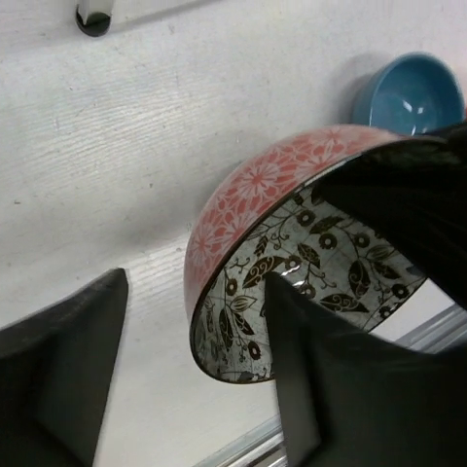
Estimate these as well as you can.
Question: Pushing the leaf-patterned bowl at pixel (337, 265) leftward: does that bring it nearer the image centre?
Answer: Yes

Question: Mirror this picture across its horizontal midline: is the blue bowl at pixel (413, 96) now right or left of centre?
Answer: Right

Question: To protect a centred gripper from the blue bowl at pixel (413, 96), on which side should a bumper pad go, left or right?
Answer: Right

